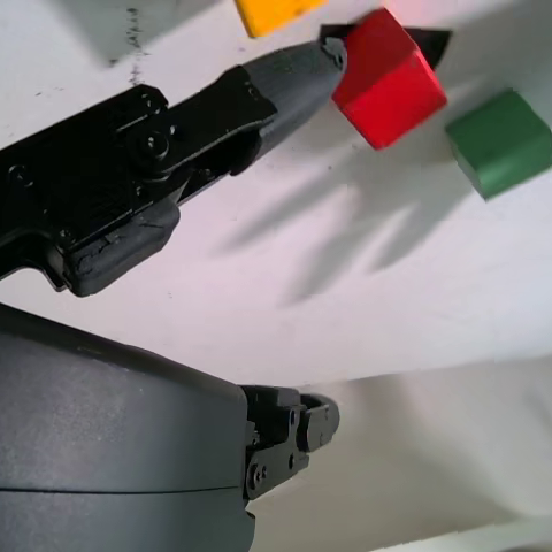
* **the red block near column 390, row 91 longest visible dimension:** 6.3 cm.
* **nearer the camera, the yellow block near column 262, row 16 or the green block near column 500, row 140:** The yellow block.
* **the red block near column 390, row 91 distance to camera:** 23.6 cm.
